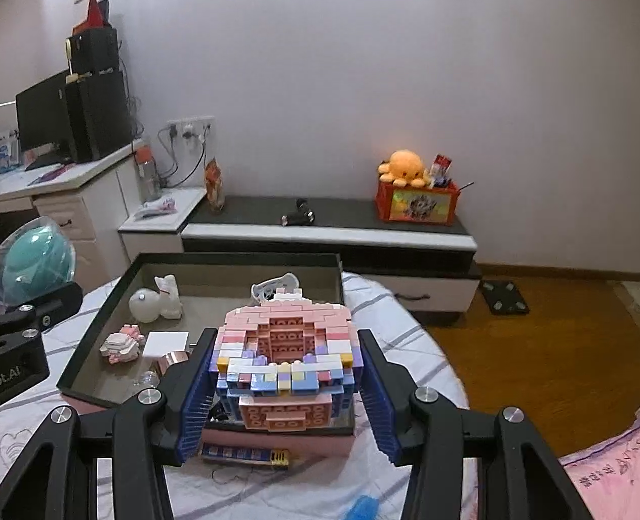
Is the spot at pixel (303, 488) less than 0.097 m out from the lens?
no
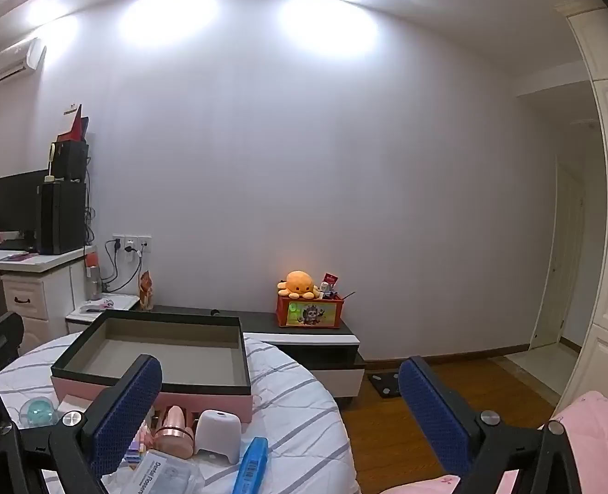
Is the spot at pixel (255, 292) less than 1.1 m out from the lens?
no
